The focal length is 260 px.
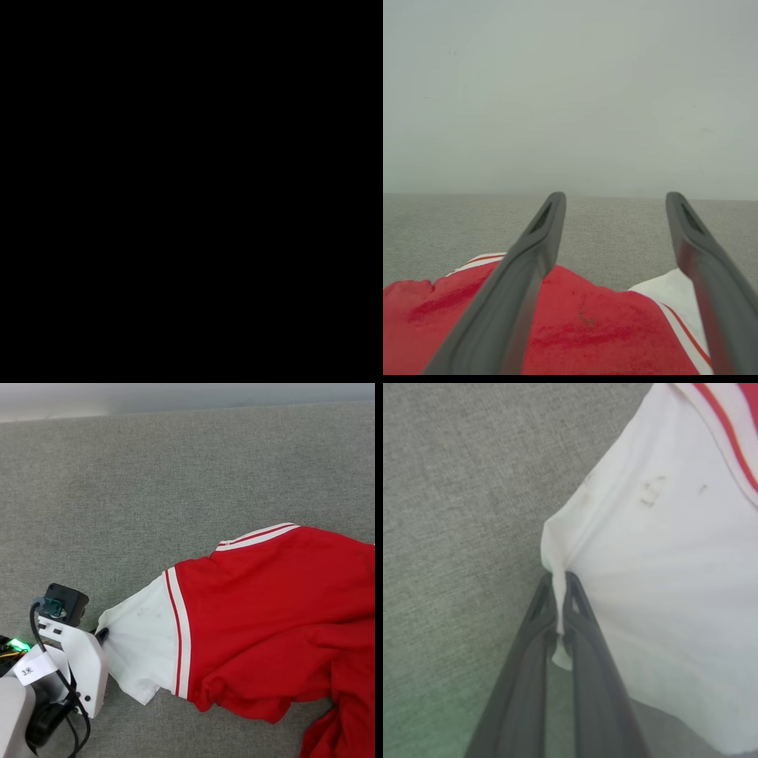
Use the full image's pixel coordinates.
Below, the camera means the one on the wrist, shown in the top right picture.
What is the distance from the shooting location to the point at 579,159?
619mm

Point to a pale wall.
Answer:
[614,93]

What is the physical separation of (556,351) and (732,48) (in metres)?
0.550

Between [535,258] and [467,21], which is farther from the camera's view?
[467,21]

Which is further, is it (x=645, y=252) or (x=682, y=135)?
(x=682, y=135)

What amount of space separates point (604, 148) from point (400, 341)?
474mm

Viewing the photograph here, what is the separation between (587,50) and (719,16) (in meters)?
0.253

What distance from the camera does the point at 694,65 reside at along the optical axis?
1.502 ft

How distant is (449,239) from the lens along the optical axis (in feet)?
1.233

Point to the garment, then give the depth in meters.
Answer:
(593, 323), 0.217 meters

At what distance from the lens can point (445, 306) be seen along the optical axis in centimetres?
25.9

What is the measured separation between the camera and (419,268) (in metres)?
0.329

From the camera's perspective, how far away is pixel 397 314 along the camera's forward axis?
0.860ft

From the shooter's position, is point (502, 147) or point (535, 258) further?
point (502, 147)

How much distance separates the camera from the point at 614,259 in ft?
0.967

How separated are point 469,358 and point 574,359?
18.0 centimetres

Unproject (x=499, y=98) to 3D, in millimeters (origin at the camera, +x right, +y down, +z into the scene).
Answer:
(-160, -201, 601)

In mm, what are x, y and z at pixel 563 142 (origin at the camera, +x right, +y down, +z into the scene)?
(-16, -107, 609)

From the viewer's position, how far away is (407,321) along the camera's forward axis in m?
0.254
